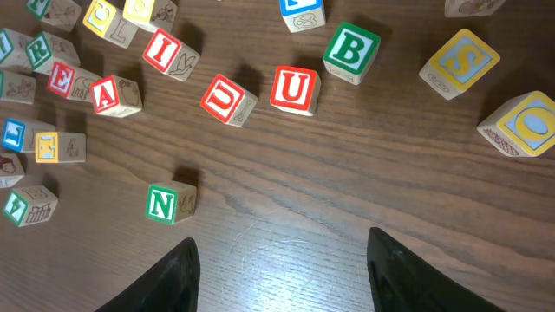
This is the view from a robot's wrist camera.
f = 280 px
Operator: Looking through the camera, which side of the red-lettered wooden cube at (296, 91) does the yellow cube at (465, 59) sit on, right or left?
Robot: right
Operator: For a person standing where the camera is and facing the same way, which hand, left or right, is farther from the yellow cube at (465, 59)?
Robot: left
